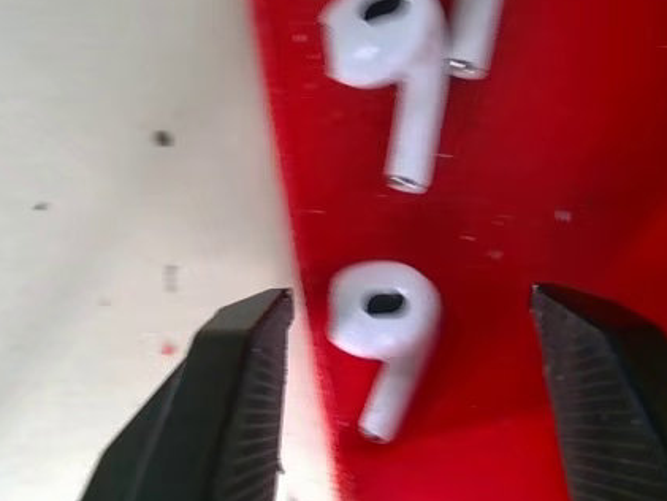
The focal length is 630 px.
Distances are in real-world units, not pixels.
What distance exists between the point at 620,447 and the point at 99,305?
0.10 metres

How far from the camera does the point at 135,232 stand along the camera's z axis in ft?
0.41

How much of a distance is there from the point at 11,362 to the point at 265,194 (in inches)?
2.42

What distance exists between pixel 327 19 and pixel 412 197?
0.119 feet

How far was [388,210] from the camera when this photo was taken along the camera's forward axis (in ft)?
0.40

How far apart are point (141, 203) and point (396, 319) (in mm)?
54

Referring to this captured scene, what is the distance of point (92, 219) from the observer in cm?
12.6

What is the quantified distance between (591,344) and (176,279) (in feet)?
0.27

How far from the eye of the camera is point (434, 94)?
0.369 ft

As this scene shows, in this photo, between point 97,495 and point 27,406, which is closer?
point 97,495

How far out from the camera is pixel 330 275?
12.4cm

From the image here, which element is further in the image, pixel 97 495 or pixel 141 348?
pixel 141 348

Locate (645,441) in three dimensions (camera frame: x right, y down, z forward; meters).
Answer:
(0.032, 0.020, 0.062)

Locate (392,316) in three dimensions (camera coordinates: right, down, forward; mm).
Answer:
(11, 12, 115)

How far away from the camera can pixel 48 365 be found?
0.427 ft

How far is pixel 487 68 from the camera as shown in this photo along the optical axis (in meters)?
0.12

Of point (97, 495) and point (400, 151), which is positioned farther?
point (400, 151)

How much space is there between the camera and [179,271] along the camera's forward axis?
127mm

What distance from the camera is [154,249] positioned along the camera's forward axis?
0.13 m

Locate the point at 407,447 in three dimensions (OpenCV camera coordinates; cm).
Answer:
(1.5, 3.9, 12.4)
